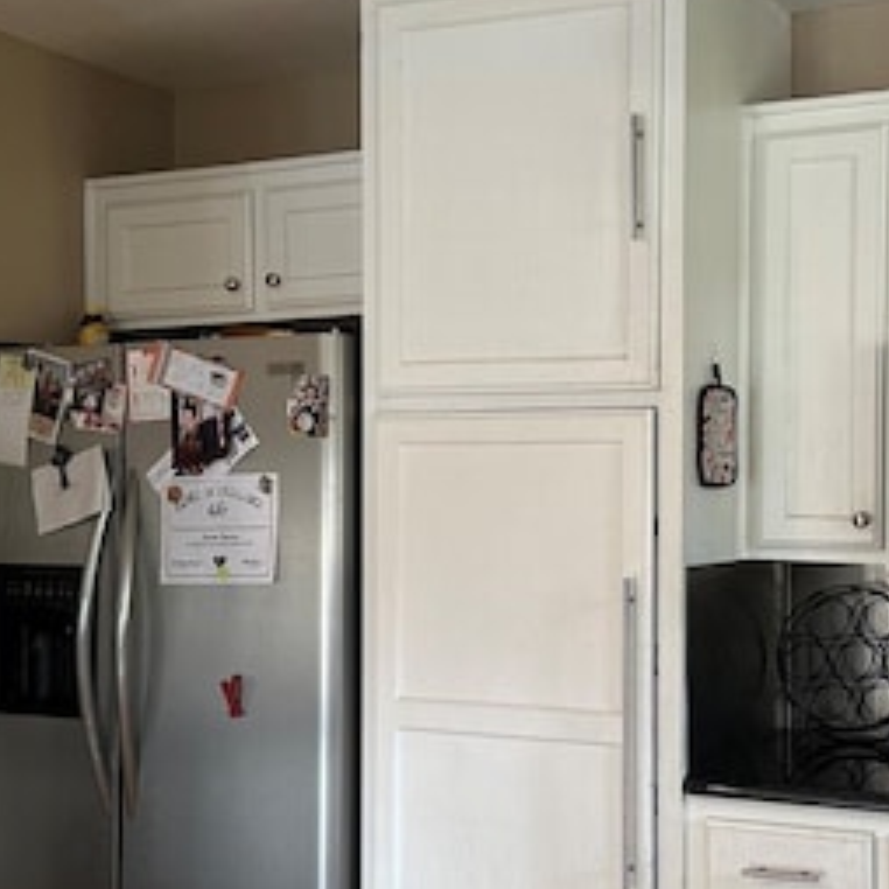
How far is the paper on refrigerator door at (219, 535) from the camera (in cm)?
300.6
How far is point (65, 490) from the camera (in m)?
3.13
